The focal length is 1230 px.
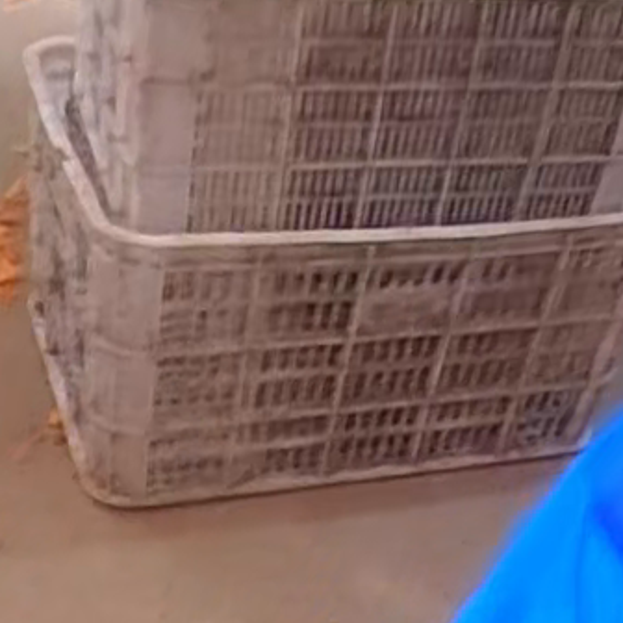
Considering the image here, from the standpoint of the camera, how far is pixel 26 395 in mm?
1399

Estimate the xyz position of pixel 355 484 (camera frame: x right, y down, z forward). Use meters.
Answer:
(0.047, 0.188, 1.328)

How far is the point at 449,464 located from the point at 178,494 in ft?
1.038

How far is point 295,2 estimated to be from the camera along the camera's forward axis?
3.318 feet

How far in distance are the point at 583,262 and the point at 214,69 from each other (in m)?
0.431

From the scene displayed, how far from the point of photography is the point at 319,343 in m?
1.200

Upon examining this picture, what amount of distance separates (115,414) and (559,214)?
472mm

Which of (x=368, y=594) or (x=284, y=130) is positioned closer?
(x=284, y=130)

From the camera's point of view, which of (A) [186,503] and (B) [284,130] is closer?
(B) [284,130]

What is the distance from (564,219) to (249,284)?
31.4cm

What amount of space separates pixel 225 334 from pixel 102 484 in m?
0.217

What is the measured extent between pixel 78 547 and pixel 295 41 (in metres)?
0.518

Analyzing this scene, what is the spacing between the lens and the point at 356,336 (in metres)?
1.210

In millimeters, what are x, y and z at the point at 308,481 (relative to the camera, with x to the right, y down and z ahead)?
(-3, 181, 1302)

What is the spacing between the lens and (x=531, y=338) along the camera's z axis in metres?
1.290

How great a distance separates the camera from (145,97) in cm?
104.0

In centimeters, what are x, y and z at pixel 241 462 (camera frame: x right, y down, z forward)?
(-7.2, 15.7, 126.9)

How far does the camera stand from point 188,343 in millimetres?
1144

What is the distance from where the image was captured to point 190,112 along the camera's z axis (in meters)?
1.059

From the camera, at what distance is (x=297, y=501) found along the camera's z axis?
1.288 metres
